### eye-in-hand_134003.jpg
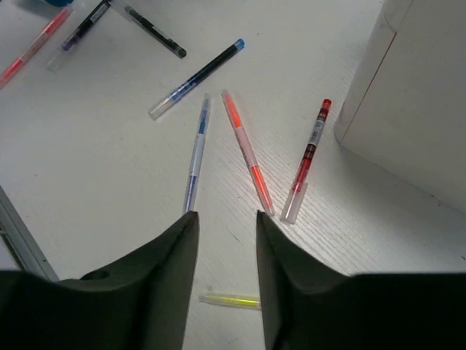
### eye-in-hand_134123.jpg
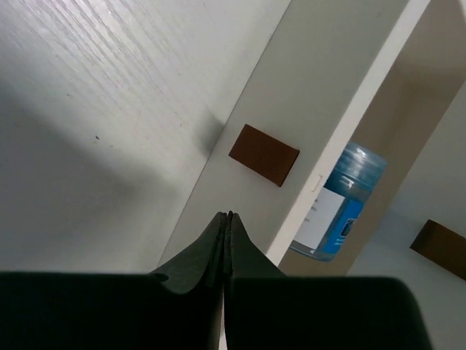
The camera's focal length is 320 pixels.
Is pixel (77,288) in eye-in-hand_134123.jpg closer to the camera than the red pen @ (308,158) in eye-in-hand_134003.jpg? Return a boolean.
True

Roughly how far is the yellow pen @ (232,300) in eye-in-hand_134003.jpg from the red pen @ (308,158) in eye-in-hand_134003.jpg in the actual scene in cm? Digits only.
15.6

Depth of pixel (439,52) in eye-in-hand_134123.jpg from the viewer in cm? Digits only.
20.8

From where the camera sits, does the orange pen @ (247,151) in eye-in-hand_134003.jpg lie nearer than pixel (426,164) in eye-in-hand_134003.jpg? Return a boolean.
False

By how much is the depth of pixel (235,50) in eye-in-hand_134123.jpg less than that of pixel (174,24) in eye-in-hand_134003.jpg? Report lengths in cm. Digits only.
22.6

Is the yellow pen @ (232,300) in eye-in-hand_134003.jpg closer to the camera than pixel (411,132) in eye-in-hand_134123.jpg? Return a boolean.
False

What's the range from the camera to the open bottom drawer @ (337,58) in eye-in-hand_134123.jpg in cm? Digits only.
15.7

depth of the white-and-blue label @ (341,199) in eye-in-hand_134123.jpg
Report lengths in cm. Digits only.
17.6

